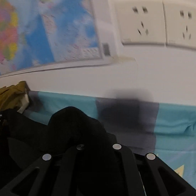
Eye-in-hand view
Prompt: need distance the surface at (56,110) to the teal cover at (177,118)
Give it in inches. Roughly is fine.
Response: 15 in

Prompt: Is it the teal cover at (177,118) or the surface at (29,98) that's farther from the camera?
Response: the surface at (29,98)

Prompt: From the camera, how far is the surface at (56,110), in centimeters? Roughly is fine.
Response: 36 cm

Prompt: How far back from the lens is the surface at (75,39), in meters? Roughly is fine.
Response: 0.21 m

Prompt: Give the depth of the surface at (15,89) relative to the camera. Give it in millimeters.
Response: 374 mm

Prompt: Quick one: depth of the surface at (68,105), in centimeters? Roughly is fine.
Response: 33 cm

